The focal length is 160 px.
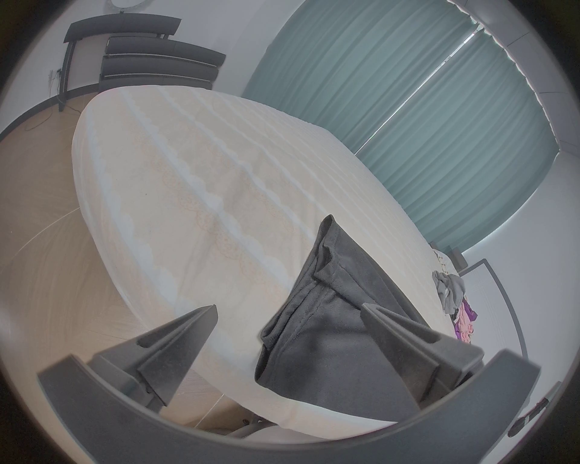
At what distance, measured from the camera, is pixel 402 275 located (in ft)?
1.045

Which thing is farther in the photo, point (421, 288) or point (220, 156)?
point (421, 288)

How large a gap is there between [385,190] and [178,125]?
3.962 ft

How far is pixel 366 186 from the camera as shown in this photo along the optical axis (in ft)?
2.029

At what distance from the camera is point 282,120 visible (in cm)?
49.8

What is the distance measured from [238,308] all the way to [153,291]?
0.062 metres

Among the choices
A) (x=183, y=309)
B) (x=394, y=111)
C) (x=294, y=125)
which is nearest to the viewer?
(x=183, y=309)

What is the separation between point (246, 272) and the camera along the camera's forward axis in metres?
0.127

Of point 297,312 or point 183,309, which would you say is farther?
point 297,312

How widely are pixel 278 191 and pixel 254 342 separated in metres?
0.184

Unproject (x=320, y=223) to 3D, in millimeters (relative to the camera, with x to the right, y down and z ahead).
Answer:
(47, -14, 236)

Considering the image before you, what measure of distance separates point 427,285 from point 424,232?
1456mm

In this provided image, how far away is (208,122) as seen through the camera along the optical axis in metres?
0.216

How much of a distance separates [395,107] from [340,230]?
1.733m

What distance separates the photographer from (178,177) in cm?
13.2

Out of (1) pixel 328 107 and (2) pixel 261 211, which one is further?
(1) pixel 328 107

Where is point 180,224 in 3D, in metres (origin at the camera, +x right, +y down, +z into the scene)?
(-0.089, -0.006, 0.113)

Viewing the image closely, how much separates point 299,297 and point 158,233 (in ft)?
0.423

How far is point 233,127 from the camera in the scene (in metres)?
0.254

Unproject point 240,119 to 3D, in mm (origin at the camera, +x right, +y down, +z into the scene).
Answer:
(-111, -254, 298)

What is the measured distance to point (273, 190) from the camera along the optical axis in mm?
212

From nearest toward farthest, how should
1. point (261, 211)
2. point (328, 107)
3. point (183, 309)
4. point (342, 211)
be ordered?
point (183, 309) < point (261, 211) < point (342, 211) < point (328, 107)

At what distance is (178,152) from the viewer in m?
0.147
